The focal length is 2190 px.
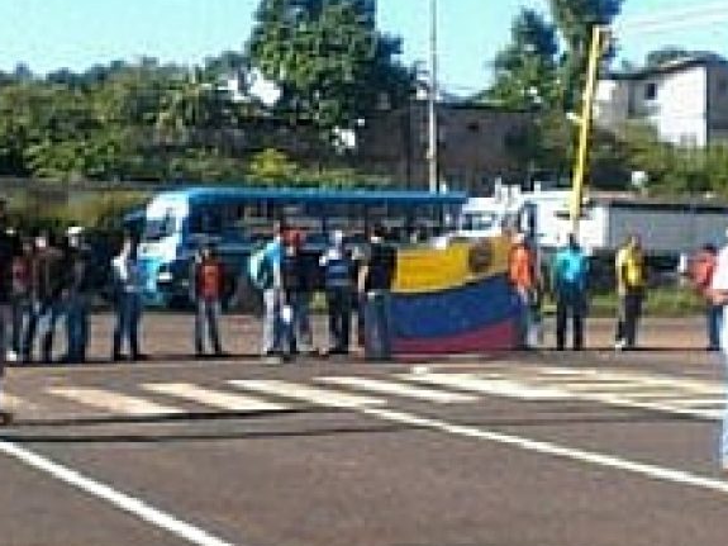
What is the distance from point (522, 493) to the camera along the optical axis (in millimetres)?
13068

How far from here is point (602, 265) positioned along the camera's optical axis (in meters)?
57.7

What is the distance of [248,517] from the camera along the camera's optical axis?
1188cm

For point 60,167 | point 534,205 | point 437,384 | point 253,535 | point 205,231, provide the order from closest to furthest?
point 253,535 → point 437,384 → point 205,231 → point 534,205 → point 60,167

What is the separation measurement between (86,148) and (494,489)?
208 ft

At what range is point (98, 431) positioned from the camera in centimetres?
1693

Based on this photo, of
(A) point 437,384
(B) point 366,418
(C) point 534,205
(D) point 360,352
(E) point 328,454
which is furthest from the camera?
(C) point 534,205

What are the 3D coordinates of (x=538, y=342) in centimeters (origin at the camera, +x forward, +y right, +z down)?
(3080, 245, 98)

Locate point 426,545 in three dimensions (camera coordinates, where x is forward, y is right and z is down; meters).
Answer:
(10.90, 0.31, 1.35)

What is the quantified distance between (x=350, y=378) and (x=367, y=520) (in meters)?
11.6

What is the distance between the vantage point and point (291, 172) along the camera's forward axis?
7555 centimetres

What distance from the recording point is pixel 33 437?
16.3m

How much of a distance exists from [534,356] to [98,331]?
31.9 ft

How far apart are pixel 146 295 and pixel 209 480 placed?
3705cm

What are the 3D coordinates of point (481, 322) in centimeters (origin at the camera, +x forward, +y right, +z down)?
(2910, 156, 65)

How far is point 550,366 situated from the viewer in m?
26.1

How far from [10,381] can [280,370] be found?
11.5 feet

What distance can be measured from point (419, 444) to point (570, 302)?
1505cm

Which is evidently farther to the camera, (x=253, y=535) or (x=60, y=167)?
(x=60, y=167)

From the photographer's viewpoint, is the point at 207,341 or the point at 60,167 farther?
the point at 60,167

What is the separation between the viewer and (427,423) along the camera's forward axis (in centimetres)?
1774

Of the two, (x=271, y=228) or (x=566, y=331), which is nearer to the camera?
(x=566, y=331)

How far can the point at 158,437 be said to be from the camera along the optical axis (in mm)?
16449
